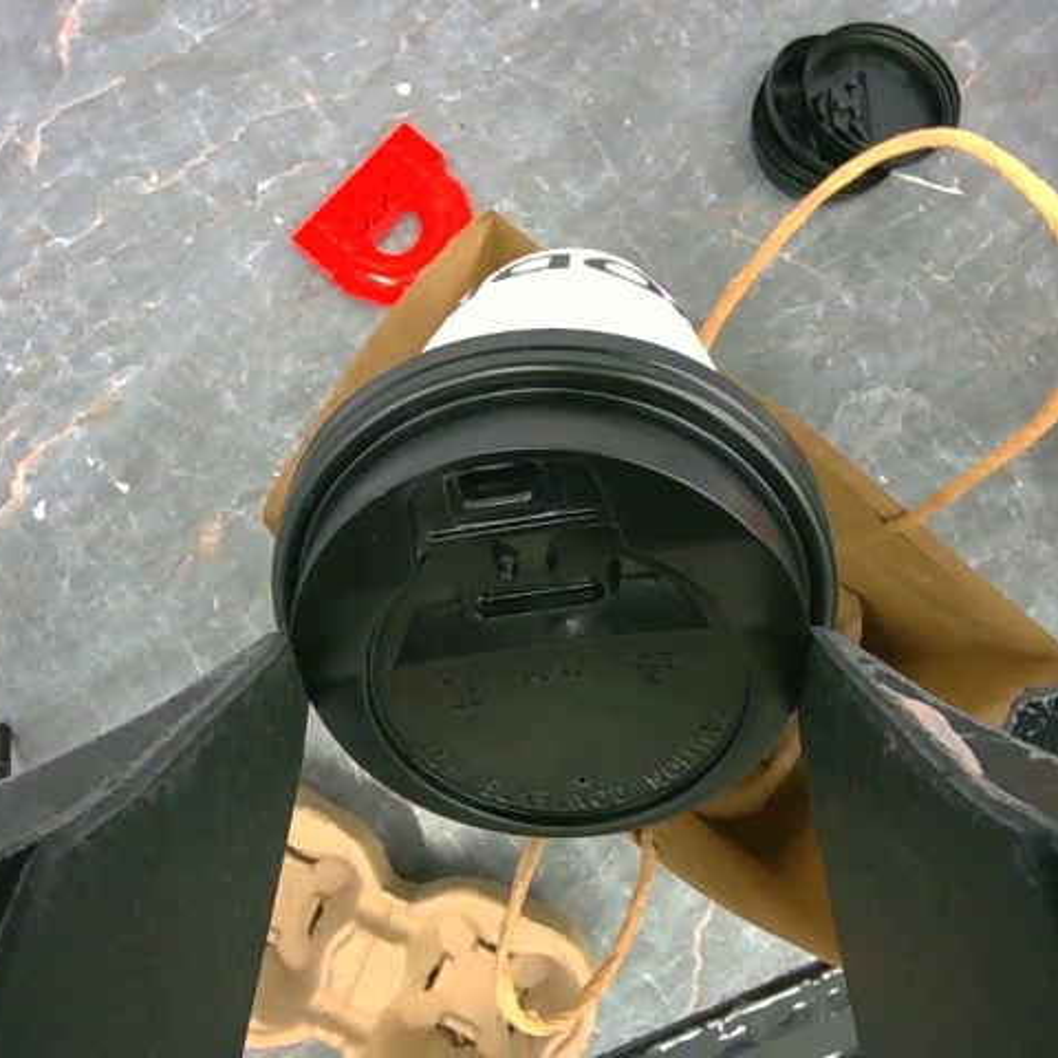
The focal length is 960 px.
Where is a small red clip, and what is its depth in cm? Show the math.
Location: (378, 214)
Endpoints: (331, 281), (446, 162)
Size in the image = sqrt((446 - 331)**2 + (281 - 162)**2) = 165 px
Actual size ~ 9.7 cm
Distance from the camera = focal length * actual size / size in the image = 960 * 9.7 / 165 = 56.4 cm
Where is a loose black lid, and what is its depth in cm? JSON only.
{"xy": [856, 100], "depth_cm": 53.6}
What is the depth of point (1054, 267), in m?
0.569
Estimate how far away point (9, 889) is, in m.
0.067
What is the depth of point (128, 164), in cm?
56.3
